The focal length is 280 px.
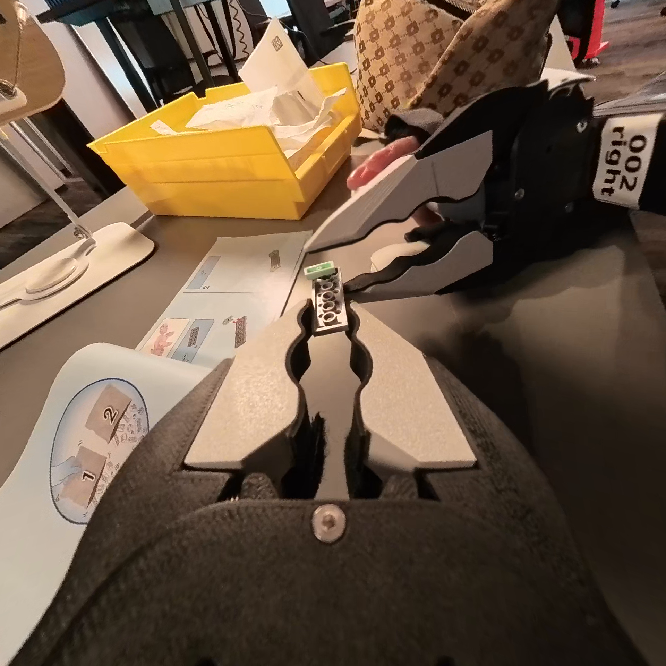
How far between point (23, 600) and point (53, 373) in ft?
0.573

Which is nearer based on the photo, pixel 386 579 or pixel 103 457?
pixel 386 579

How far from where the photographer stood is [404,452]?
0.217 ft

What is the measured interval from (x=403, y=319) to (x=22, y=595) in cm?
27.4

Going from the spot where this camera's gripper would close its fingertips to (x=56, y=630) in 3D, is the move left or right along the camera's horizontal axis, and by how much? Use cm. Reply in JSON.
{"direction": "left", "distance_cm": 4.1}

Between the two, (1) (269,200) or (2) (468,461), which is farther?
(1) (269,200)

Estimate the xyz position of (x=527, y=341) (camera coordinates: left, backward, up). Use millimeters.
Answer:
(-128, -184, -6)

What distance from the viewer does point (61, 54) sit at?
10.777 ft

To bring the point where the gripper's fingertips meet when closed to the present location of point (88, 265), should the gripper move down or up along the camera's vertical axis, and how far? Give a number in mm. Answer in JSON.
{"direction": "up", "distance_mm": 72}

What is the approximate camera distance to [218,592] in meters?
0.042

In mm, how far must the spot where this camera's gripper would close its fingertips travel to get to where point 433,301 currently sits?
105

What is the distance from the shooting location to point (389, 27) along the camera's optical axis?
40.6 cm

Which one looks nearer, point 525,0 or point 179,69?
point 525,0

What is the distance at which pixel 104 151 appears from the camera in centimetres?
35.6

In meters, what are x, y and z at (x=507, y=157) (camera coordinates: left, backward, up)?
(-0.089, -0.142, 0.090)

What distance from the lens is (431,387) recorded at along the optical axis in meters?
0.084

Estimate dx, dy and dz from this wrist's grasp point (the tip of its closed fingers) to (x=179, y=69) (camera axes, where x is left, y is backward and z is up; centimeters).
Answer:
(118.9, -201.7, 203.3)

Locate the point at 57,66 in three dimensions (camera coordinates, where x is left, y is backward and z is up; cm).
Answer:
(29.3, -29.8, 28.4)

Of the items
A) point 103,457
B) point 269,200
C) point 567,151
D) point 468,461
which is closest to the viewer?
point 468,461

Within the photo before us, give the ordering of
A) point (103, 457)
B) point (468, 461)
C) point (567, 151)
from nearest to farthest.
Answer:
1. point (468, 461)
2. point (567, 151)
3. point (103, 457)

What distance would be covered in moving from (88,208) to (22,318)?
320.1 cm

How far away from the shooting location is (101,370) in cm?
19.4

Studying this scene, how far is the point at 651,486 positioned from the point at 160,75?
3.232 m

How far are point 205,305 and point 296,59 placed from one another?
34.3cm

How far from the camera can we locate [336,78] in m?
0.375

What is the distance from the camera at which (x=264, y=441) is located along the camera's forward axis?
68 millimetres

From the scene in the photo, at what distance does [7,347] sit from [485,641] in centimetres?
44.4
